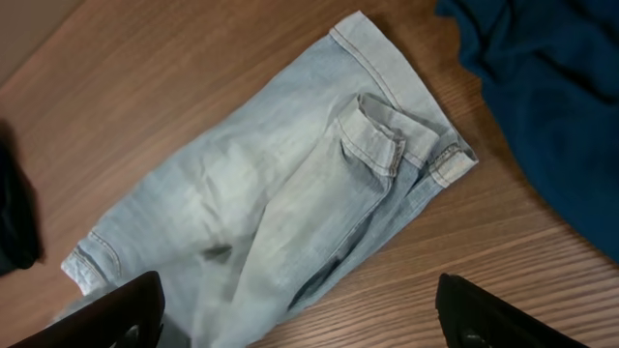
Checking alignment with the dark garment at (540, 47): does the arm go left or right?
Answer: Right.
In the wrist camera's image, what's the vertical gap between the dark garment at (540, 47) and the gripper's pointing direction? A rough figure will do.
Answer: Up 61 mm.
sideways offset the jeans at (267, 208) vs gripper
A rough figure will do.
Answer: Left 42 mm.
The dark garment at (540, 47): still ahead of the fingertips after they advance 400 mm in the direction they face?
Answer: Nope.
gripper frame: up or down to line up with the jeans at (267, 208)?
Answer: Down.
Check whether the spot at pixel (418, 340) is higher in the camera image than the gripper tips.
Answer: Nope.
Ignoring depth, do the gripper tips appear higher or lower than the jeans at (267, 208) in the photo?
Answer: Lower.
